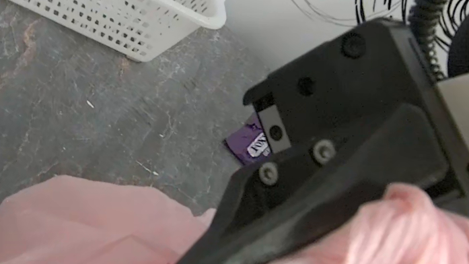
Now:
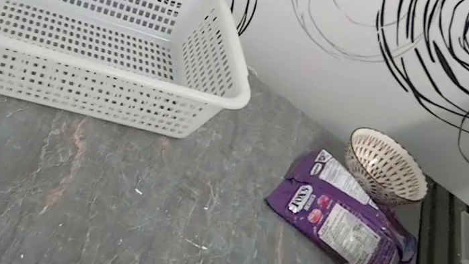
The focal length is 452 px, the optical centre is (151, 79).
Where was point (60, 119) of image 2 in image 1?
[10, 13]
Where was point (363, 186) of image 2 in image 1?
hidden
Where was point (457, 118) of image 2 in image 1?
hidden
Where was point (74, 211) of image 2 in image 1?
[13, 108]
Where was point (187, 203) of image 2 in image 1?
[141, 125]
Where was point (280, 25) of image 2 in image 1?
out of view
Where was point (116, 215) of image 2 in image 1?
[61, 121]
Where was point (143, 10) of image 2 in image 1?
out of view
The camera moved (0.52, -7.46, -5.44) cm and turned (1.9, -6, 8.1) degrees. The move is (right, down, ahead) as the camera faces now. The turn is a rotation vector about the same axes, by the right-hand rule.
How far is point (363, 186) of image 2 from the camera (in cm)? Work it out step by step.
Match in image 1: hidden, so can't triangulate
Estimated depth ≈ 58.4 cm
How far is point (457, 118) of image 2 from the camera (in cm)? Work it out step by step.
Match in image 1: hidden, so can't triangulate
Estimated depth ≈ 67.5 cm
